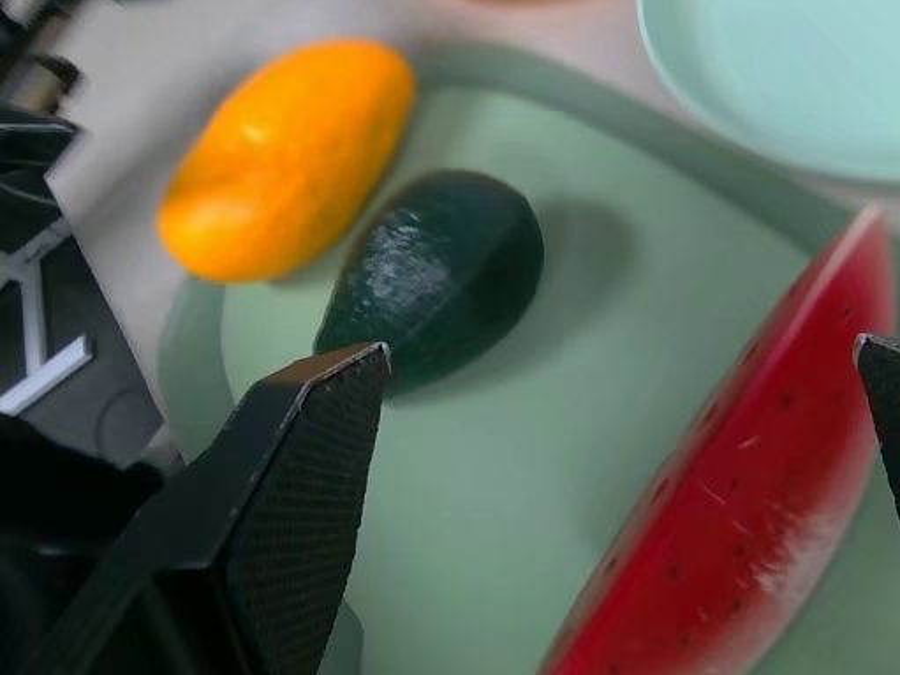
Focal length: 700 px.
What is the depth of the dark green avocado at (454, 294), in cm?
21.2
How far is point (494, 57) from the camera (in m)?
0.29
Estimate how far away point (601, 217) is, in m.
0.24
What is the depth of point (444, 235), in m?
0.20
